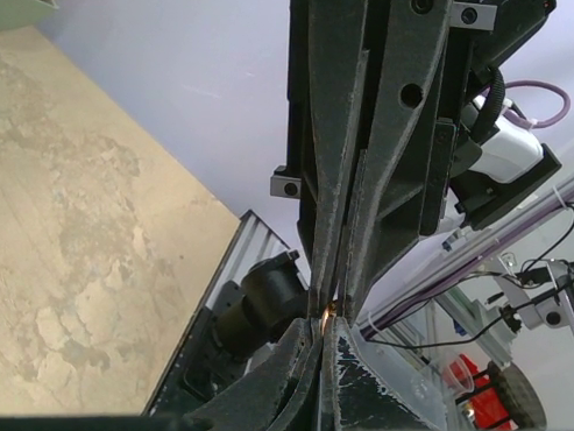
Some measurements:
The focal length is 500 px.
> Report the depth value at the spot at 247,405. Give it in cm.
Roughly 8.1 centimeters from the viewpoint.
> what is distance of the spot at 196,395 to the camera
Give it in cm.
The spot at 196,395 sits about 54.5 centimeters away.
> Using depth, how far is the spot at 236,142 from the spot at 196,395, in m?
Roughly 0.423 meters.
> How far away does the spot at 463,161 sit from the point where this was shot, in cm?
That's 33.0 centimeters.
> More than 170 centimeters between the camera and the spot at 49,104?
no
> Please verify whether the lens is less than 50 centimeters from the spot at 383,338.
no
